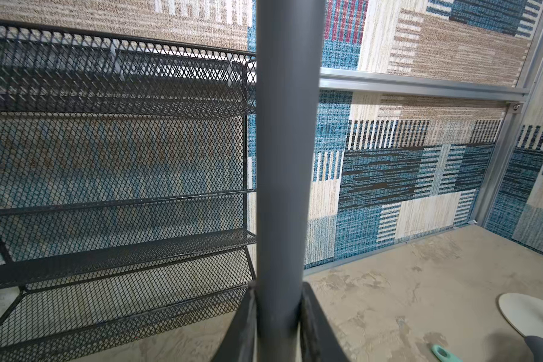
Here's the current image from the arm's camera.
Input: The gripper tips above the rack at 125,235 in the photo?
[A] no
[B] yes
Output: [A]
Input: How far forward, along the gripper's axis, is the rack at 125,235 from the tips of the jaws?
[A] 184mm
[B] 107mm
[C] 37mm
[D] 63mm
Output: [A]
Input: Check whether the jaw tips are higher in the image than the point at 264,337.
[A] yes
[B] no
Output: [A]
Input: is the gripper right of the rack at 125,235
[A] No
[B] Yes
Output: [B]
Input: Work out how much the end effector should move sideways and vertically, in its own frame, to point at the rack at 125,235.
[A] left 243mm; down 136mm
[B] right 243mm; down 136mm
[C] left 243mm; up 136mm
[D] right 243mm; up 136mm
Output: [A]
